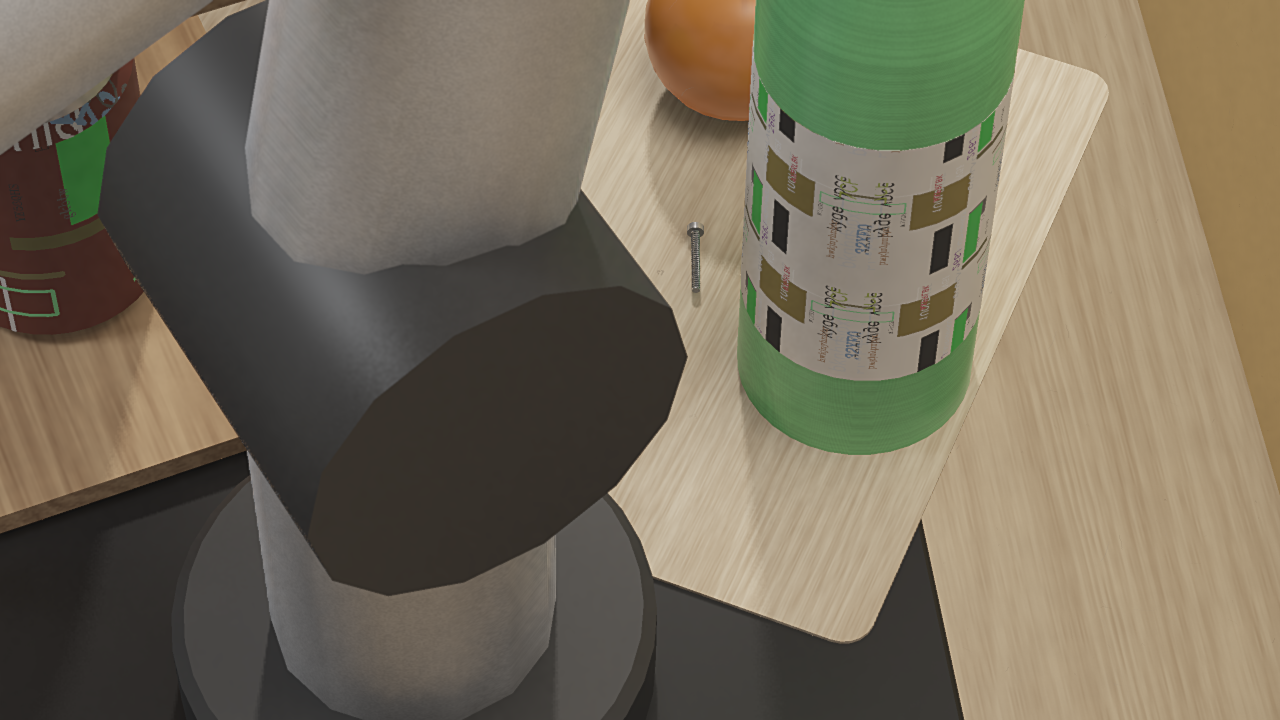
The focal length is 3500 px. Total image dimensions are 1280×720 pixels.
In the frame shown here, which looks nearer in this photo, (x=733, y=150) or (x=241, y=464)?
(x=241, y=464)

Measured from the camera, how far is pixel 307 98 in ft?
2.702

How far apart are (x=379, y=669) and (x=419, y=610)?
0.033m

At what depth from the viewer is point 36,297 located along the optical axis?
1101mm

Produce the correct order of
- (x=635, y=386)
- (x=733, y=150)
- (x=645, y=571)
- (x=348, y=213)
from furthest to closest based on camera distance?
(x=733, y=150), (x=645, y=571), (x=635, y=386), (x=348, y=213)

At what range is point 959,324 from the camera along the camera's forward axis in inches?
42.32

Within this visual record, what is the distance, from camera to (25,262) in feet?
3.565

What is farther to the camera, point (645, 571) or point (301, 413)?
point (645, 571)

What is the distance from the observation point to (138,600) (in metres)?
1.076

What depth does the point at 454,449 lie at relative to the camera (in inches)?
34.19

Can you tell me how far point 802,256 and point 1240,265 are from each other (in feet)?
3.415

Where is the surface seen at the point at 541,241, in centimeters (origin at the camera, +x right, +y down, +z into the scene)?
(-2.4, -2.9, 85.6)

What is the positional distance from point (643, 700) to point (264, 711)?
0.111 metres

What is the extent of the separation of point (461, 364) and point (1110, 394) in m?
1.238

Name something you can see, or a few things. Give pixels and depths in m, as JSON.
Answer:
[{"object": "bolt", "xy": [695, 236], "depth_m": 1.156}]

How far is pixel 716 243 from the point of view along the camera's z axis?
3.804ft

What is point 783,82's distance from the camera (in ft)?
3.242

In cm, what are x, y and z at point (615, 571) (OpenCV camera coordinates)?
(-0.7, 6.3, 104.1)
